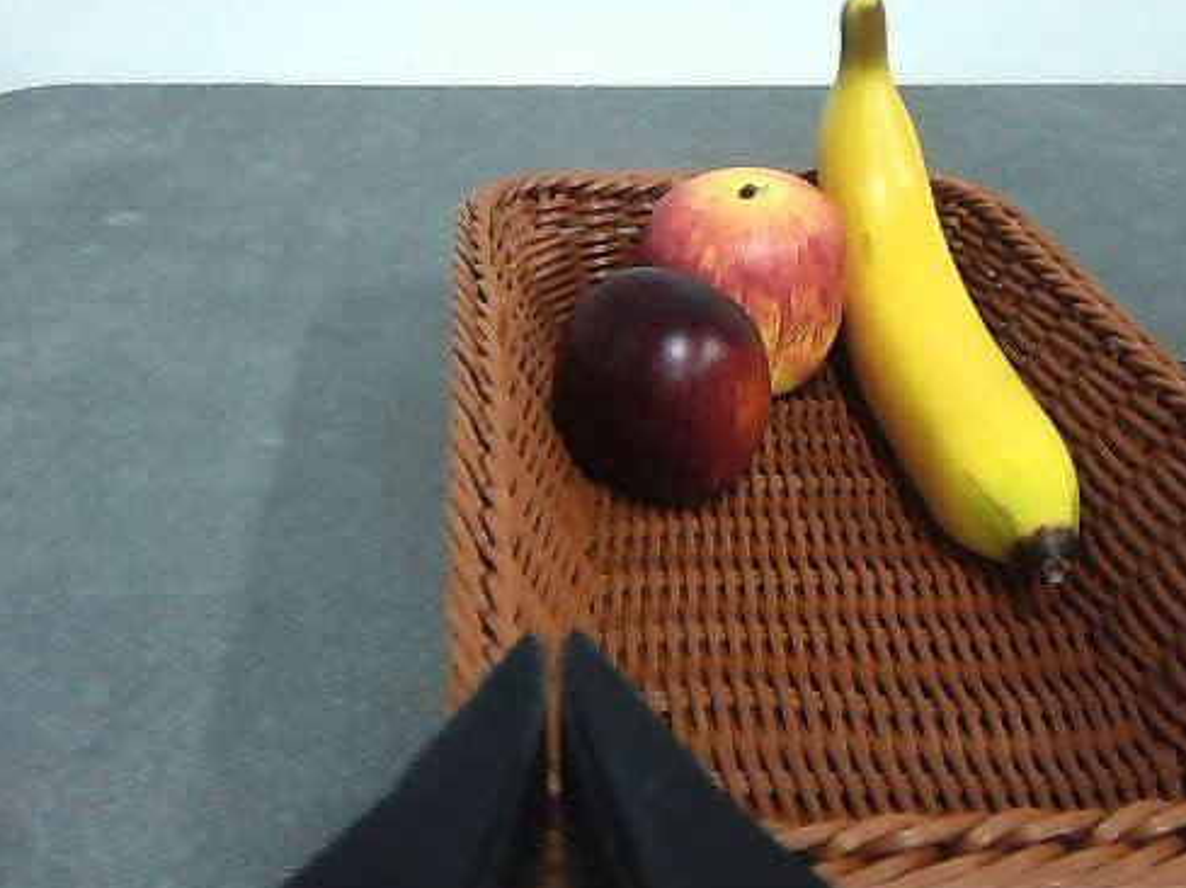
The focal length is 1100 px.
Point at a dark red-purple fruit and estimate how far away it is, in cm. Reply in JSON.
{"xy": [663, 394], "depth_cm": 29.5}
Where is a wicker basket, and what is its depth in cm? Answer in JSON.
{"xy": [990, 753], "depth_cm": 25.4}
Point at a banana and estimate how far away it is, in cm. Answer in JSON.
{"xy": [985, 459], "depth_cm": 29.1}
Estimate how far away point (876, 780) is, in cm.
24.6
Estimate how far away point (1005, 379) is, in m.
0.313
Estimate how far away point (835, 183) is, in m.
0.372
